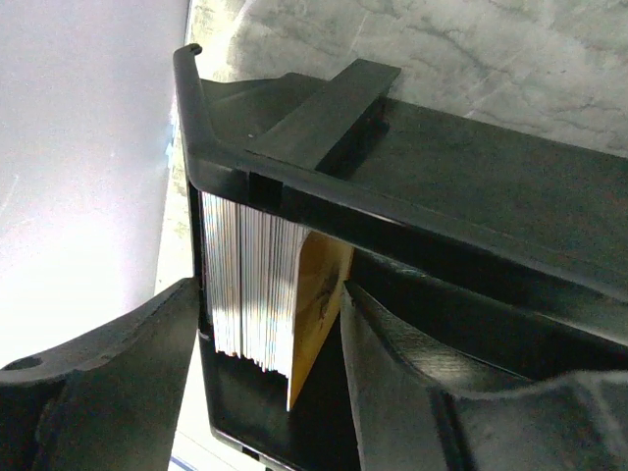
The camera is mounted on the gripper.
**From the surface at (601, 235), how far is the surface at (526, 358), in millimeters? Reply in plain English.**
Straight-line distance, the surface at (601, 235) to the surface at (526, 358): 91 mm.

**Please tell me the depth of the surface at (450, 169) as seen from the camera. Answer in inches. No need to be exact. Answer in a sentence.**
The camera is separated from the surface at (450, 169) by 4 in.

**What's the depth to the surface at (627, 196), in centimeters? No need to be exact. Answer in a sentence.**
The surface at (627, 196) is at a depth of 11 cm.

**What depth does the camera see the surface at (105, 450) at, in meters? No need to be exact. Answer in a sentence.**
The depth of the surface at (105, 450) is 0.07 m.

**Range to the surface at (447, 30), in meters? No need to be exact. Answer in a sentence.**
The estimated depth of the surface at (447, 30) from the camera is 0.12 m.

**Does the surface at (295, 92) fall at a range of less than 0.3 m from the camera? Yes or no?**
yes

